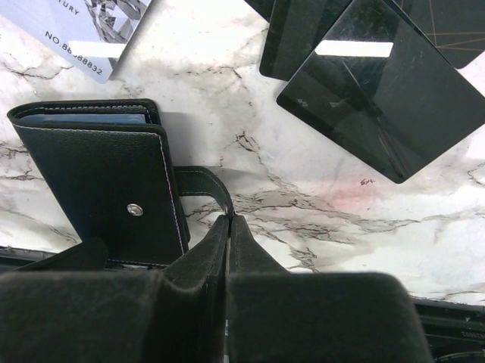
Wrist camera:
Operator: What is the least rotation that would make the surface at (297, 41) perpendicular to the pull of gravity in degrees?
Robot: Roughly 2 degrees.
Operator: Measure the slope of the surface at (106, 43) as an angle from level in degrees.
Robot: Roughly 1 degree.
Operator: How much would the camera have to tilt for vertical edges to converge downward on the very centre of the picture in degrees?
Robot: Roughly 40 degrees.
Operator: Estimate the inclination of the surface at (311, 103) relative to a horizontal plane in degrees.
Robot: Roughly 3 degrees.
